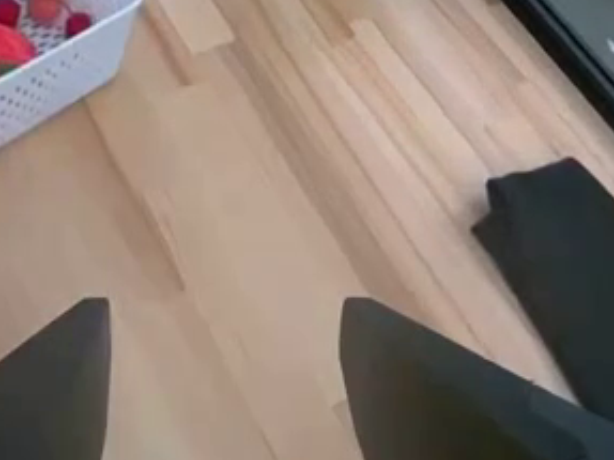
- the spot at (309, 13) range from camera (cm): 57.1
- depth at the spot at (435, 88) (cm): 57.8
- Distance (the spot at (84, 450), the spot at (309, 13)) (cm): 53.0
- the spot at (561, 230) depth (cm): 53.1
